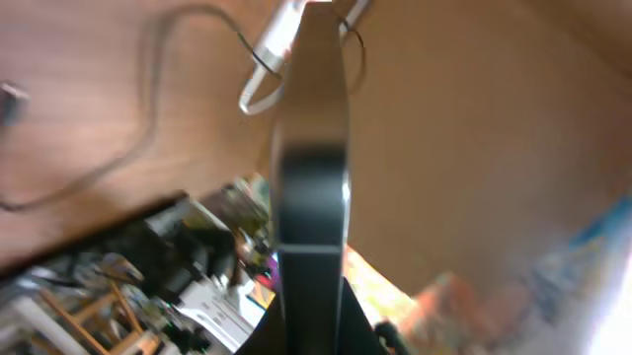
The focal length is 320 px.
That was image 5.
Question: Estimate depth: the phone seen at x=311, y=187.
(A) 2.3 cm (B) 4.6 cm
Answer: (B) 4.6 cm

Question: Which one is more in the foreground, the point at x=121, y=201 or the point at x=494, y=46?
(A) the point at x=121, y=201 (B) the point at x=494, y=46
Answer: (A) the point at x=121, y=201

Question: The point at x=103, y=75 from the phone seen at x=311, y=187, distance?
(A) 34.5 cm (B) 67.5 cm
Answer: (A) 34.5 cm

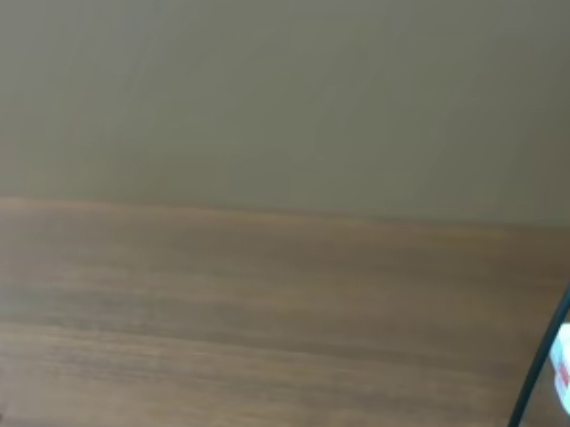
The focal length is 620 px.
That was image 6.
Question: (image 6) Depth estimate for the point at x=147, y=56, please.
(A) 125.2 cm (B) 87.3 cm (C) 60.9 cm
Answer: (C) 60.9 cm

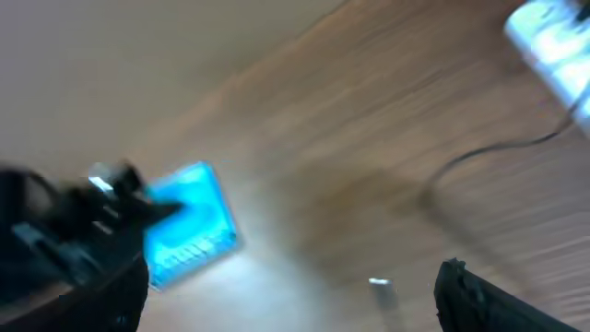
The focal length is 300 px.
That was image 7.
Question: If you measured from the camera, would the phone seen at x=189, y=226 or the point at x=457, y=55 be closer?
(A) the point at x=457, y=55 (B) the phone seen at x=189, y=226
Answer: (B) the phone seen at x=189, y=226

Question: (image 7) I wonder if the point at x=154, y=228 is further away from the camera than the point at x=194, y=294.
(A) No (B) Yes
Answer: (A) No

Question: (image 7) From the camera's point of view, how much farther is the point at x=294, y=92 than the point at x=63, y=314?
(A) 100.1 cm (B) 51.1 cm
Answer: (B) 51.1 cm

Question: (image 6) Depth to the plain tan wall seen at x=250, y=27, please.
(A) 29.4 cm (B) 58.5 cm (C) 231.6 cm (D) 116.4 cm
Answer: (B) 58.5 cm

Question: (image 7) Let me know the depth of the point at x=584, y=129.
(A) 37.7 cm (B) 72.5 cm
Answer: (A) 37.7 cm

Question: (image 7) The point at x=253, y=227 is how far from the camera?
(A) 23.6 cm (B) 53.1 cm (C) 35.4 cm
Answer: (B) 53.1 cm

